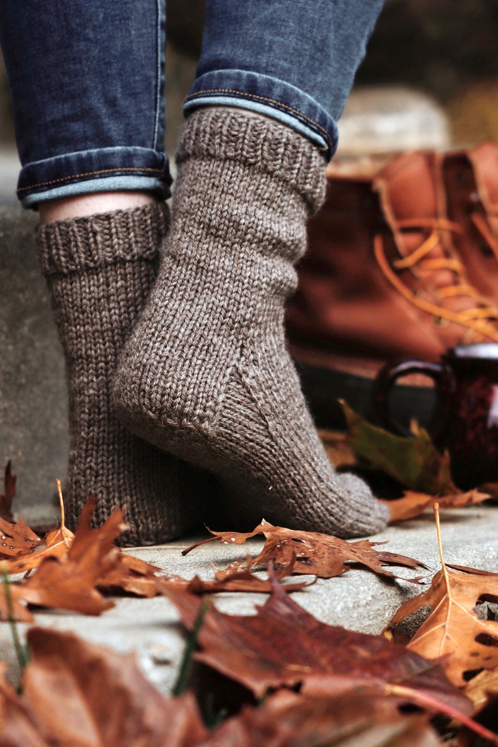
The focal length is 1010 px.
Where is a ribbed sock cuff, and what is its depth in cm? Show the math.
Position in the image: (255, 148)
Opposite edges: (187, 121), (324, 174)
Apparent size = sqrt((324 - 187)^2 + (174 - 121)^2) = 147 px
Actual size: about 10.2 cm
Depth = focal length * actual size / apparent size = 1010 * 10.2 / 147 = 70.1 cm
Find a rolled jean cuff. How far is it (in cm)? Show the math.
Position in the image: (266, 103)
Opposite edges: (196, 79), (337, 128)
Apparent size = sqrt((337 - 196)^2 + (128 - 79)^2) = 149 px
Actual size: about 10.3 cm
Depth = focal length * actual size / apparent size = 1010 * 10.3 / 149 = 69.8 cm
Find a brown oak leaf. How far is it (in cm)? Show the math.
Position in the image: (310, 655)
Opposite edges: (183, 621), (465, 697)
Apparent size = sqrt((465 - 183)^2 + (697 - 621)^2) = 292 px
Actual size: about 14.9 cm
Depth = focal length * actual size / apparent size = 1010 * 14.9 / 292 = 51.5 cm
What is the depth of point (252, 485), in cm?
73.7
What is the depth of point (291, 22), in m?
0.696
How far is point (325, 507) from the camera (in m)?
0.754
